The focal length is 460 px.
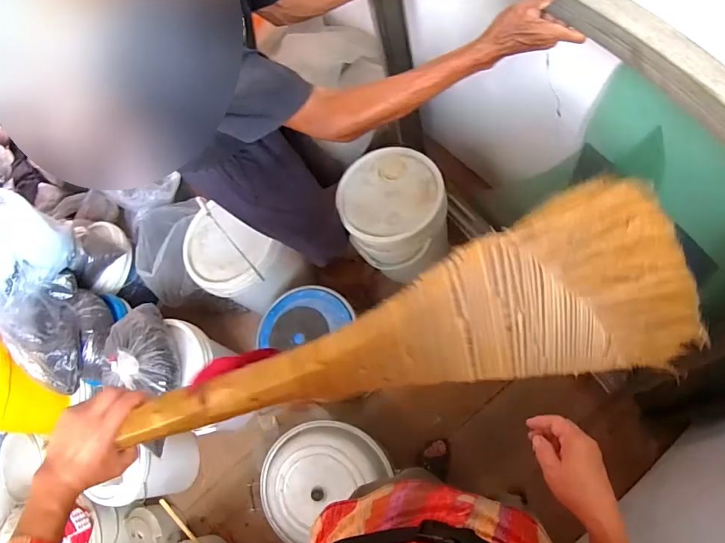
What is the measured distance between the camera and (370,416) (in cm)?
136.4

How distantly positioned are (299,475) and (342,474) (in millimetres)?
122

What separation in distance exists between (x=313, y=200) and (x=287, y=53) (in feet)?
1.981

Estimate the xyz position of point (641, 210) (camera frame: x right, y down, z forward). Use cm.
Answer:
(29.1, -7.3, 41.8)

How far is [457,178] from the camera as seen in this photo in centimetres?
156.9

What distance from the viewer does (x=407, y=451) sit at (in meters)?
1.348

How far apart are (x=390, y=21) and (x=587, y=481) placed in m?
1.001

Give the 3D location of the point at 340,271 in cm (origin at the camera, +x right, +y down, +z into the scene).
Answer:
(-7.8, 0.0, 160.3)

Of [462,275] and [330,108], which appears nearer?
[462,275]

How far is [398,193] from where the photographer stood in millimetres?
1227

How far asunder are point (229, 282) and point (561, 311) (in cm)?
104.1

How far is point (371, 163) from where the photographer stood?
127.7 cm

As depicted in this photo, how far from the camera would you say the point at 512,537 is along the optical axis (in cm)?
42.2

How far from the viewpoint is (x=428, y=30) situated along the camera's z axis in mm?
1127

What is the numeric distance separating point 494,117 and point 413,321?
872mm

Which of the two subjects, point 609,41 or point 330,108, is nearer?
point 609,41

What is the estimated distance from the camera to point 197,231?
1361 millimetres

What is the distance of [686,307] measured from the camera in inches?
17.49

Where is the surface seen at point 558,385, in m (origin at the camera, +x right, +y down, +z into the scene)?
(0.587, 0.338, 1.251)

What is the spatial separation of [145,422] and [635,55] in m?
0.679
